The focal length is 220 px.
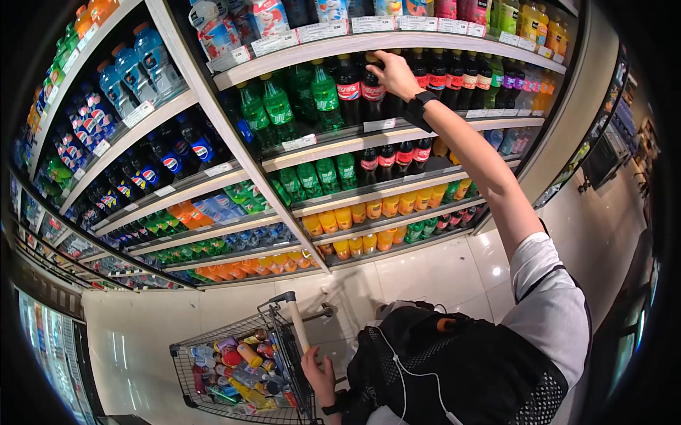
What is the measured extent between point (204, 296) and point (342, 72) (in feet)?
5.935

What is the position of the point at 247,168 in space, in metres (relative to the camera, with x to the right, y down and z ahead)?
(-0.221, -0.102, 0.520)

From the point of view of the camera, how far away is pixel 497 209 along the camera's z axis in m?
0.250

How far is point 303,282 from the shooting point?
147.7cm

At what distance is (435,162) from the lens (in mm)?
834

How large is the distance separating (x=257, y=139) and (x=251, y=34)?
301 millimetres

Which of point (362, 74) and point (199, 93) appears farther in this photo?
point (362, 74)

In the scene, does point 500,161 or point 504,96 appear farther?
point 504,96

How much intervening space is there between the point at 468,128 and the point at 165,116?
0.614 m

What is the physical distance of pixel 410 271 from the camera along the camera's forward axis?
1.454 metres

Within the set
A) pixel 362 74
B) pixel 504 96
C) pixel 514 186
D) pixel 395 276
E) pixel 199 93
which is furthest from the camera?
pixel 395 276

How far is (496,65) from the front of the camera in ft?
1.360

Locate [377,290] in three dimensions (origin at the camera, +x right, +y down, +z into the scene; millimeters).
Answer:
(295, 555, 1393)

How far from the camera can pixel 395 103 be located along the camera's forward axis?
541 mm

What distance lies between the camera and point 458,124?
0.300 m

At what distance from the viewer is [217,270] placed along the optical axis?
125.8cm

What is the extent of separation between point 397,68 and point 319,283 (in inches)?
55.60

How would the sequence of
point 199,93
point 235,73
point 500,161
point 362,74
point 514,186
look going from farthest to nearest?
1. point 362,74
2. point 235,73
3. point 199,93
4. point 500,161
5. point 514,186

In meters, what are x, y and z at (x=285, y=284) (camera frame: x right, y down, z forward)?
(-0.350, 0.550, 1.476)

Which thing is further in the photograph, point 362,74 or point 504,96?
point 504,96

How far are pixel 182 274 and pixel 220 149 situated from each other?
1260 millimetres

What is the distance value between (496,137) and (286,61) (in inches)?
33.58

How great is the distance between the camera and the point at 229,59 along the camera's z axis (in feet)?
1.076
